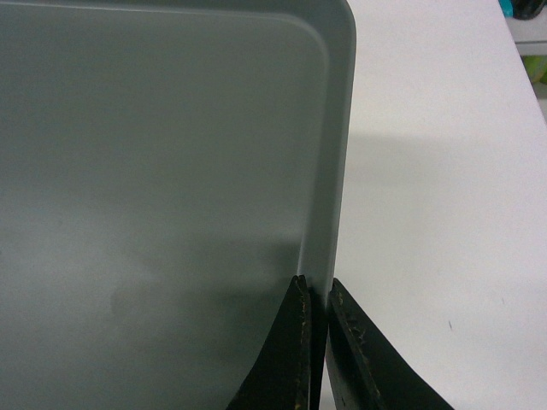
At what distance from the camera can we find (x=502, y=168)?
0.249 metres

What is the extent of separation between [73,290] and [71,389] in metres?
0.029

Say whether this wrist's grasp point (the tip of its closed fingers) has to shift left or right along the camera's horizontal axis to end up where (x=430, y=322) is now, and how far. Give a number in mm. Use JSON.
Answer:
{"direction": "right", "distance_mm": 83}

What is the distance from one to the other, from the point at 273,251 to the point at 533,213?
213 millimetres

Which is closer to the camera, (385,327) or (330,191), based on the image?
(330,191)

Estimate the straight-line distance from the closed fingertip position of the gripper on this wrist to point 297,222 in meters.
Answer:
0.022

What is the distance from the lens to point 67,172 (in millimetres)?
121

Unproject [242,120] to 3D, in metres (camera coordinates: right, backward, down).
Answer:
(-0.013, -0.125, -0.033)

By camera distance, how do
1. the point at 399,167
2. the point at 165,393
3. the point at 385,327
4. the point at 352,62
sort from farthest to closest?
the point at 399,167 → the point at 385,327 → the point at 352,62 → the point at 165,393

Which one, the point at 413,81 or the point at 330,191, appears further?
the point at 413,81

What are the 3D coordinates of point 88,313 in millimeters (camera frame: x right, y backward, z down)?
(-59, -107, 32)

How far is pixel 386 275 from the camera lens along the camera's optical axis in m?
0.223

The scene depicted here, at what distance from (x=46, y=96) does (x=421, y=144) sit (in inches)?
9.42

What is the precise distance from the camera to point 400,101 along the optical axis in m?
0.285

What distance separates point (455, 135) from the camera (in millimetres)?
265

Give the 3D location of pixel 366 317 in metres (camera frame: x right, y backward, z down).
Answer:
(0.021, -0.081, 0.025)

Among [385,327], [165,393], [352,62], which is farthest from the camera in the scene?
[385,327]

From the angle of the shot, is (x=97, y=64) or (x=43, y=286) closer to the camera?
(x=43, y=286)

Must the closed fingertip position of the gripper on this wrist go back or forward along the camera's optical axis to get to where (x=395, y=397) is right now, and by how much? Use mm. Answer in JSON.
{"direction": "back", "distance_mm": 40}

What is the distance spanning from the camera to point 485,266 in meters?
0.219

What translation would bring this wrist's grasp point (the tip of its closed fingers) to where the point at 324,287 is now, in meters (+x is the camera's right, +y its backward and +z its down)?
(0.003, 0.011, -0.003)

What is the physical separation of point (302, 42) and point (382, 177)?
5.65 inches

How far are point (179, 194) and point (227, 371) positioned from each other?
0.192 ft

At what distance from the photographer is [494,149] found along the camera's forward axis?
0.841ft

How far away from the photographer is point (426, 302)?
21.3 centimetres

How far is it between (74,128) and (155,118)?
1.19 inches

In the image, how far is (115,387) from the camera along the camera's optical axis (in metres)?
0.102
